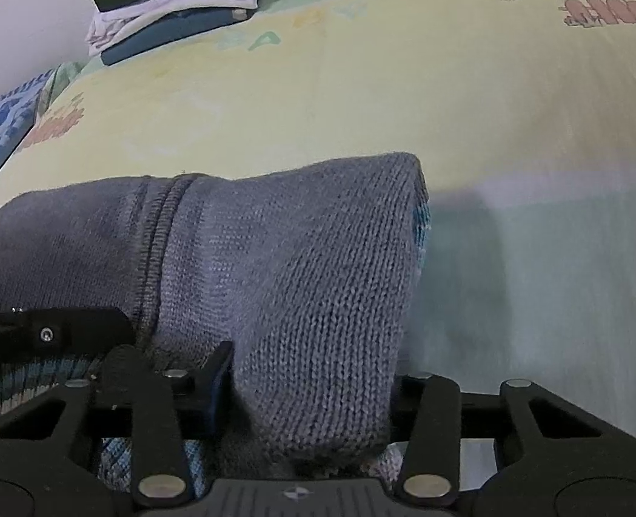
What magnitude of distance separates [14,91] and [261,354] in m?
0.976

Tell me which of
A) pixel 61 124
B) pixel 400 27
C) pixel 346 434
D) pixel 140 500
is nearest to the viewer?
pixel 140 500

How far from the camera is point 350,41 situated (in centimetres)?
35.7

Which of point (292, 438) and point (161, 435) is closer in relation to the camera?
point (161, 435)

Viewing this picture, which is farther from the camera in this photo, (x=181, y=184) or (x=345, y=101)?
(x=345, y=101)

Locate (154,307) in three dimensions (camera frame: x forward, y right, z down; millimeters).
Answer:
(173, -65, 20)

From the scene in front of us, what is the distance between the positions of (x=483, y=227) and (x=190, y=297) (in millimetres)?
134

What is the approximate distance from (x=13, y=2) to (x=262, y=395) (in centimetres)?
101.0

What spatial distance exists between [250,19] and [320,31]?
12.9 centimetres

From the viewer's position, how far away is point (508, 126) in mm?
238

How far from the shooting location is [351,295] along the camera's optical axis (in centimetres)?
10.9

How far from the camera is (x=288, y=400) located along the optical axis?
0.321 feet

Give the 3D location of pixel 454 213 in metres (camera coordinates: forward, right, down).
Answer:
(0.212, 0.066, -0.022)

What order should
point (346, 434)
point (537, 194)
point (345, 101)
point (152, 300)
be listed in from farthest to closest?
point (345, 101), point (537, 194), point (152, 300), point (346, 434)

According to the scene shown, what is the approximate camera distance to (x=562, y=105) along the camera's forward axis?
234 millimetres

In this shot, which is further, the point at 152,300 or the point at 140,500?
the point at 152,300

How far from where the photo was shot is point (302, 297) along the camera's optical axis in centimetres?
11.2

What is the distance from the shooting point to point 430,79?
0.942 feet

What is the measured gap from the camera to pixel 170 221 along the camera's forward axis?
192 millimetres

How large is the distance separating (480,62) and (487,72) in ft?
0.049

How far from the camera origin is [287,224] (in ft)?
0.444

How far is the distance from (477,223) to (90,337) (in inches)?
6.91

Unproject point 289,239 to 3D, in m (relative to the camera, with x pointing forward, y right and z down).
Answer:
(0.129, -0.008, -0.005)
